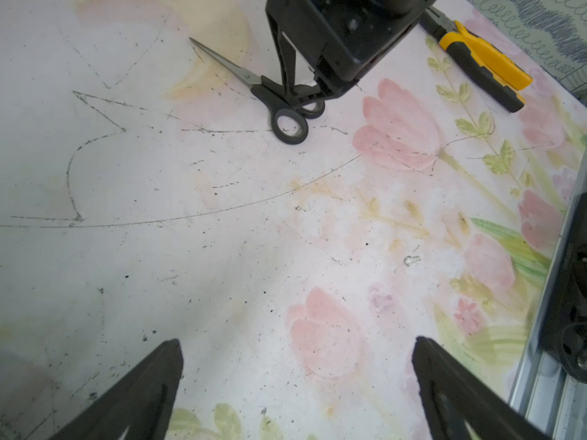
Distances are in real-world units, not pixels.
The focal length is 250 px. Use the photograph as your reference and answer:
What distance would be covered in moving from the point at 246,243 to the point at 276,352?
7.9cm

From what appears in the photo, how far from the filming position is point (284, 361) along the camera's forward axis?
0.605 feet

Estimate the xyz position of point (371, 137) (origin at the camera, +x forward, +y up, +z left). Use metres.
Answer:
(0.245, 0.078, -0.078)

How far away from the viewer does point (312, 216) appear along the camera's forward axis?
214 millimetres

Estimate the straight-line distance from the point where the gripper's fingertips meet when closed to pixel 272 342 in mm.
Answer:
98

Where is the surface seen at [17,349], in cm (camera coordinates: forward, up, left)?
(15.6, -7.4, 16.9)

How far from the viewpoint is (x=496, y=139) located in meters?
0.281

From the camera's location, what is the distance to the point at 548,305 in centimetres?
24.1

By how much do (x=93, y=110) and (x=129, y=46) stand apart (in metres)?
0.065

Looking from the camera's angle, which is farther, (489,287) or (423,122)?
(423,122)

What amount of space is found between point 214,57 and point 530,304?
1.234 feet

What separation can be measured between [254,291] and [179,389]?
0.075 metres

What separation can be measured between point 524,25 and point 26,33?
0.604 meters

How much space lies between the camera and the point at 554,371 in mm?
227

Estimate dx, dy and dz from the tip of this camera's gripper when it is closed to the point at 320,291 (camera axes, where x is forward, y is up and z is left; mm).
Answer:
(105, -6, -20)

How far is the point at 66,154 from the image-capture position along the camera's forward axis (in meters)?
0.185

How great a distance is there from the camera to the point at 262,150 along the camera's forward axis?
218 millimetres

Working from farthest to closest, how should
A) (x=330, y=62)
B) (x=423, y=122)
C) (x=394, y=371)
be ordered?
(x=423, y=122)
(x=394, y=371)
(x=330, y=62)

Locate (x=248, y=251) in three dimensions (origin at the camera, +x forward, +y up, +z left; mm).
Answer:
(196, -23, 36)

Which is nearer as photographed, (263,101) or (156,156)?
(156,156)

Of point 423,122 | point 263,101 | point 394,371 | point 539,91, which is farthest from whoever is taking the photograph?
point 539,91

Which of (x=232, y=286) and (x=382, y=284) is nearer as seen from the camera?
(x=232, y=286)

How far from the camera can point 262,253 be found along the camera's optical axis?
198 mm

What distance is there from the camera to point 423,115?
266 millimetres

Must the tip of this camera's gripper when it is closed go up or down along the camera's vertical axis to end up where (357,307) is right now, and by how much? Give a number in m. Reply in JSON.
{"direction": "down", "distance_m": 0.019}

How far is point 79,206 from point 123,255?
4.6cm

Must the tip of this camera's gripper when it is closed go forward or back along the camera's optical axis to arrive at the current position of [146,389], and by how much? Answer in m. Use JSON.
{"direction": "back", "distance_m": 0.018}
